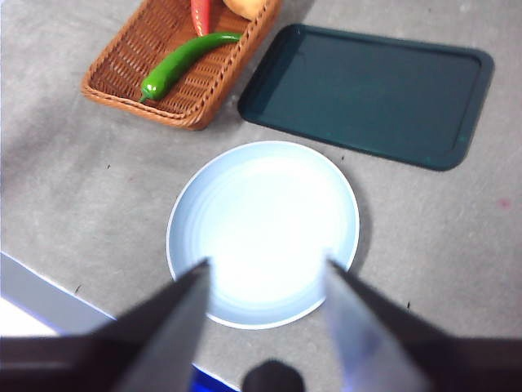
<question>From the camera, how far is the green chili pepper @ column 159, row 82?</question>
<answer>Approximately 471 mm</answer>
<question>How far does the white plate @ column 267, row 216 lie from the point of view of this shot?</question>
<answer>Approximately 397 mm</answer>
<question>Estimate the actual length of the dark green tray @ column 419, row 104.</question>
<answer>Approximately 267 mm</answer>
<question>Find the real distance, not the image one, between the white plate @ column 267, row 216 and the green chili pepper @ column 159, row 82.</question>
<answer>Approximately 230 mm</answer>
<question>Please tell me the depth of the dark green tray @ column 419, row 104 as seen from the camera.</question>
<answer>Approximately 408 mm</answer>
